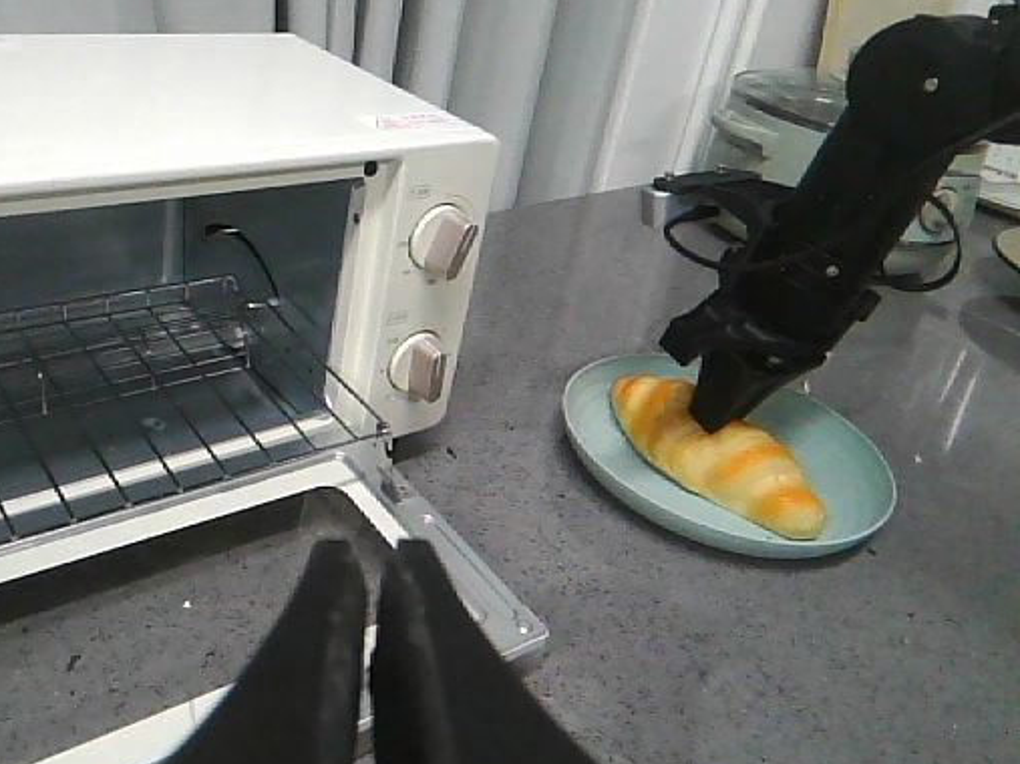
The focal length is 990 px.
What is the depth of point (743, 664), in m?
0.48
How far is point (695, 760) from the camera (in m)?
0.43
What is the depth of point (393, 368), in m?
0.52
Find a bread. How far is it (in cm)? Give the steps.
Pixel: (741, 469)
Edges: (612, 386), (824, 521)
Size in the image = sqrt((824 - 612)**2 + (521 - 386)**2) = 251 px
True size ~ 15.0 cm
Distance = focal length * true size / size in the image = 990 * 15.0 / 251 = 59.2 cm
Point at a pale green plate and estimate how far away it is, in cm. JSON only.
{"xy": [852, 479], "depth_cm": 62.7}
